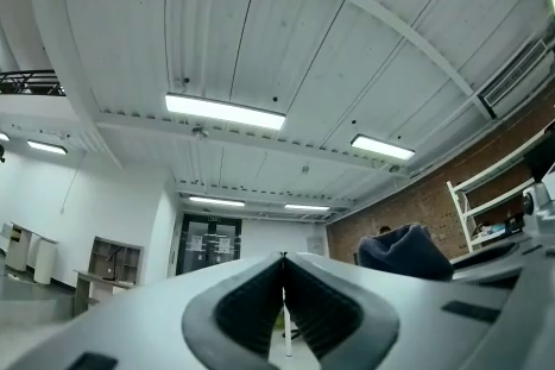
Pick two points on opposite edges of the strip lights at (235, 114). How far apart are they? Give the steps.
True size ≈ 118.3 cm
Endpoints: (165, 101), (284, 123)
Apparent size = √((284 - 165)² + (123 - 101)²) = 121 px
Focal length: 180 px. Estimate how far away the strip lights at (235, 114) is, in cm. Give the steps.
Distance from the camera = focal length · true size / apparent size = 180 · 118.3 / 121 = 176.0 cm
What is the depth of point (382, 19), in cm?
106.4
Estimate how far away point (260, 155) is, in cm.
304.3
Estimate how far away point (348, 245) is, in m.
4.874
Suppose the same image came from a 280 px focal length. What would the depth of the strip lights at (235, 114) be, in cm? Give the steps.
Distance from the camera = focal length · true size / apparent size = 280 · 118.3 / 121 = 273.8 cm
